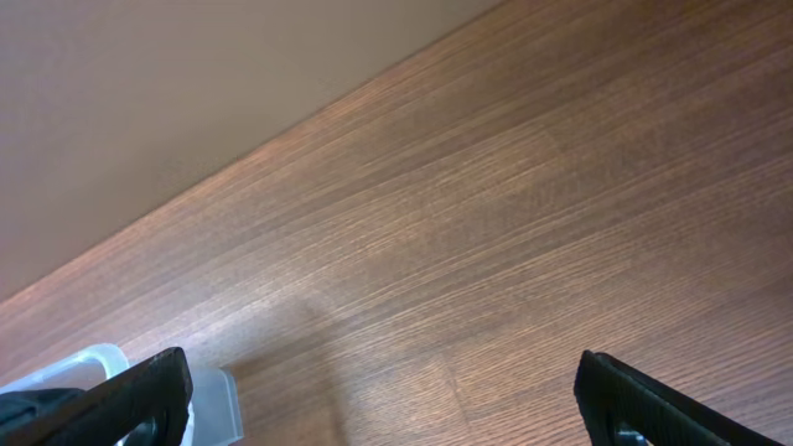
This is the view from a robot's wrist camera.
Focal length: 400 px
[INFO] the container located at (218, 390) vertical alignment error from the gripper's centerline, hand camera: down 234 mm
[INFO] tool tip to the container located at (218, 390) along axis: 207 mm
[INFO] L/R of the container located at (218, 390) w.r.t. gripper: left
